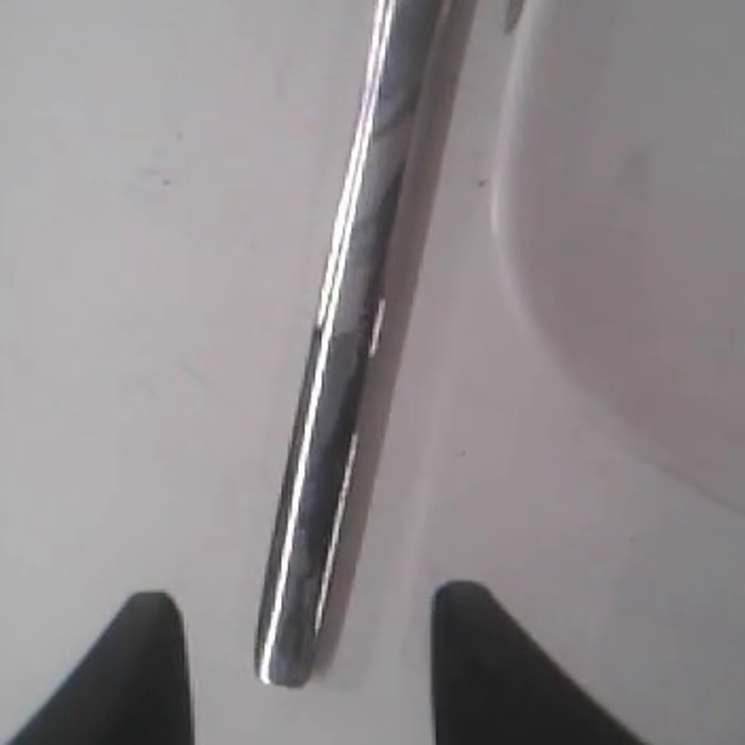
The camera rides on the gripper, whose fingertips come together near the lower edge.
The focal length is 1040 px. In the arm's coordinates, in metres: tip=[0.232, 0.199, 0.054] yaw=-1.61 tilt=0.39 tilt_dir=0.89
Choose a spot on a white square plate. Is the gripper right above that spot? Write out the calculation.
White square plate: pixel (731, 261)
Where the gripper would land: (380, 635)
Offset right in the image ≈ 0.046 m
Offset up in the image ≈ 0.057 m
Image right, in the arm's axes = (cos(yaw), sin(yaw)) = (cos(-1.61), sin(-1.61)) = (-0.039, -0.999)
Image up, in the arm's axes = (-sin(yaw), cos(yaw)) = (0.999, -0.039)
Move = offset right × image right + offset up × image up = 0.046 × (-0.039, -0.999) + 0.057 × (0.999, -0.039) = (0.055, -0.048) m
New position = tip + move = (0.232, 0.199) + (0.055, -0.048) = (0.287, 0.151) m
Distance to move = √(0.055² + (-0.048)²) = 0.073 m
Lined up (within 0.02 m)? 0.073 ≥ 0.02, so no
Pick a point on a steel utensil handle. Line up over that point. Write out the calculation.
Steel utensil handle: pixel (343, 388)
Where the gripper would land: (380, 635)
Offset right in the image ≈ -0.006 m
Offset up in the image ≈ 0.038 m
Image right, in the arm's axes = (cos(yaw), sin(yaw)) = (cos(-1.61), sin(-1.61)) = (-0.039, -0.999)
Image up, in the arm's axes = (-sin(yaw), cos(yaw)) = (0.999, -0.039)
Move = offset right × image right + offset up × image up = -0.006 × (-0.039, -0.999) + 0.038 × (0.999, -0.039) = (0.038, 0.005) m
New position = tip + move = (0.232, 0.199) + (0.038, 0.005) = (0.270, 0.204) m
Distance to move = √(0.038² + 0.005²) = 0.038 m
Already lined up (within 0.02 m)? 0.038 ≥ 0.02, so no
